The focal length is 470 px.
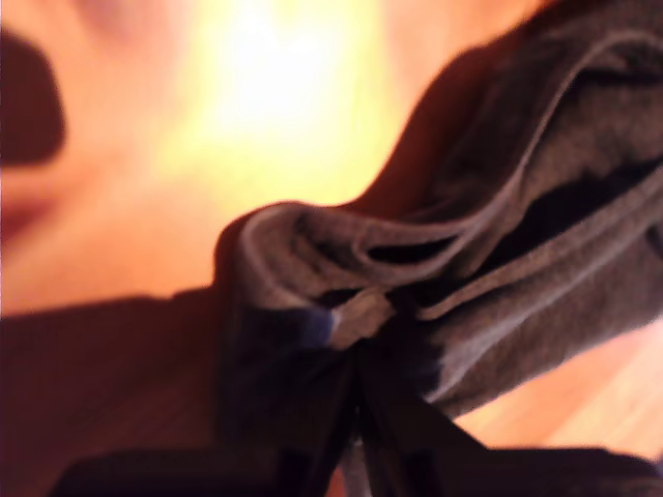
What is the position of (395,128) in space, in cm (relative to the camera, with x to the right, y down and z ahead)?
(1.3, -3.2, 11.5)

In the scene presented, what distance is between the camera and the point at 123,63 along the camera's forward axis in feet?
0.290

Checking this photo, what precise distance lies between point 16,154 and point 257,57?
0.049 metres

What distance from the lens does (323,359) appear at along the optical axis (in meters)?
0.119

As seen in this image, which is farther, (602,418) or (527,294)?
(602,418)

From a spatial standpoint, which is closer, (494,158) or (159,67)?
(159,67)

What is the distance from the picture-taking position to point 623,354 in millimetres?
196

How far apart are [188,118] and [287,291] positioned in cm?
4.3

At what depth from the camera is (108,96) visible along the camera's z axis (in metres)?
0.089

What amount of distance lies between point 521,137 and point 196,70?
2.96 inches

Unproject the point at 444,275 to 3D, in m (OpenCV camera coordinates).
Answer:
(0.027, 0.005, 0.126)

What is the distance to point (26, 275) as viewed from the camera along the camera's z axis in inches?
3.75

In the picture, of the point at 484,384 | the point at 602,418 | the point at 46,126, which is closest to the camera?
the point at 46,126

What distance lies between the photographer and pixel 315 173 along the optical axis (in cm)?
11.1

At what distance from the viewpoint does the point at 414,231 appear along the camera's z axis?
111 millimetres

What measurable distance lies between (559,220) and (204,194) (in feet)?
0.308

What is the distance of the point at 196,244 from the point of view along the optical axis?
4.21 inches
